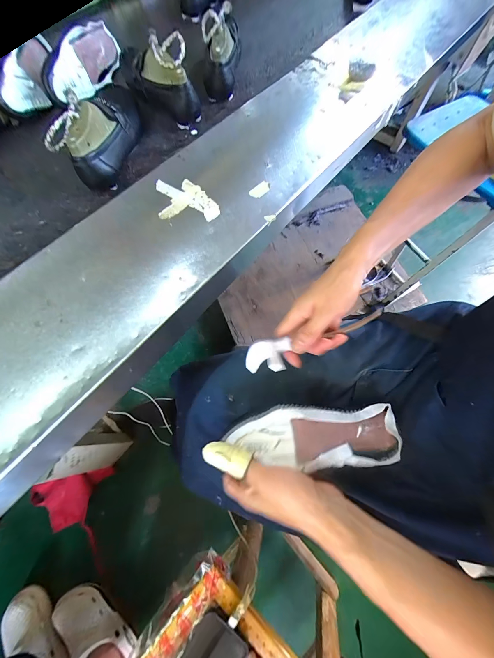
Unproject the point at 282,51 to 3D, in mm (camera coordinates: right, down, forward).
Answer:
(92, -717, 672)

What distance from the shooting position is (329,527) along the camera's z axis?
245 millimetres

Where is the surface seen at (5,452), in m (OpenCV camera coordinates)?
(-0.262, 0.134, 0.282)

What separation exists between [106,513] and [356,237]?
3.490 feet

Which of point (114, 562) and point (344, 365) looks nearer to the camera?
point (344, 365)

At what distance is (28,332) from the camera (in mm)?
334

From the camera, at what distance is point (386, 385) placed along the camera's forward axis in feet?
1.253

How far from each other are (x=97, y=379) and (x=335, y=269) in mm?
324

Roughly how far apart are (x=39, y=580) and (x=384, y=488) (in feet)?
3.336

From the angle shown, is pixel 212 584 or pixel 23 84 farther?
pixel 23 84

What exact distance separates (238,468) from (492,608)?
0.738 ft

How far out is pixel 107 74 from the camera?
56.1 centimetres

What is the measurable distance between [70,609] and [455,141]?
1.272m

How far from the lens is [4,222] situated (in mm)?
444

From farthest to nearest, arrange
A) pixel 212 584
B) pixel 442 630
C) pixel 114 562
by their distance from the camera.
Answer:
pixel 114 562 > pixel 212 584 > pixel 442 630

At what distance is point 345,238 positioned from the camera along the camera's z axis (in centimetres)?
111.3

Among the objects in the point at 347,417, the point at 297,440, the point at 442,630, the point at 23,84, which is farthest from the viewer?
the point at 23,84

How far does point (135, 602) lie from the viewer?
29.99 inches

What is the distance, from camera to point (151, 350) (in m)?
0.343

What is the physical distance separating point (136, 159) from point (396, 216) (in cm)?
47.2

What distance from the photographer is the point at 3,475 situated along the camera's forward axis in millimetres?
276

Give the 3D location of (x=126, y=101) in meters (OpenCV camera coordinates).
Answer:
(-0.224, -0.426, 0.485)

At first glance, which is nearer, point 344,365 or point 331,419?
point 331,419
